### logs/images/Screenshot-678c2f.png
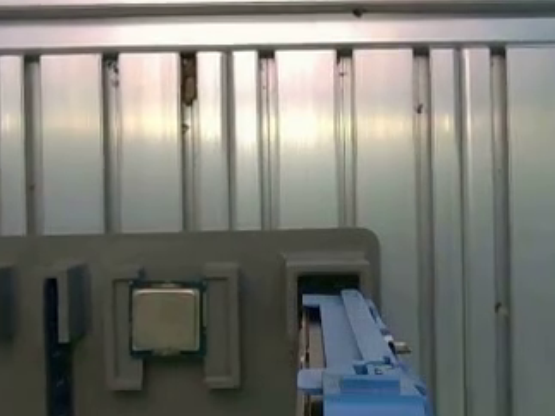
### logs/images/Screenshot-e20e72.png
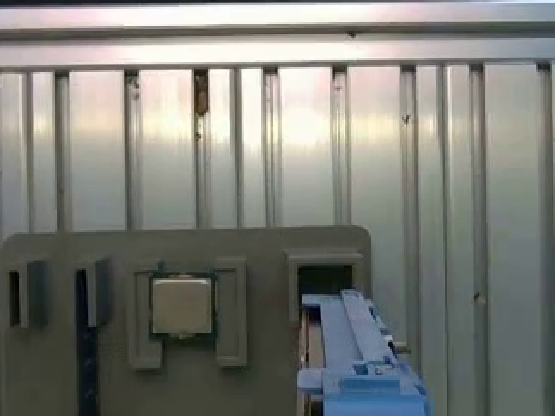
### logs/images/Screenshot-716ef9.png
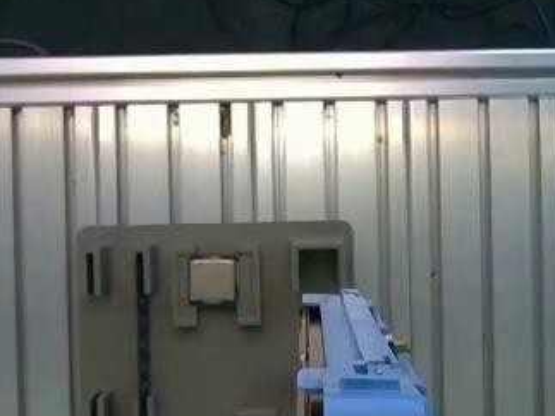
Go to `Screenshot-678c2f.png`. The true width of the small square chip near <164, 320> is 34 millimetres.
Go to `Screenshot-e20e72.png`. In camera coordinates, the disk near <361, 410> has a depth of 119 millimetres.
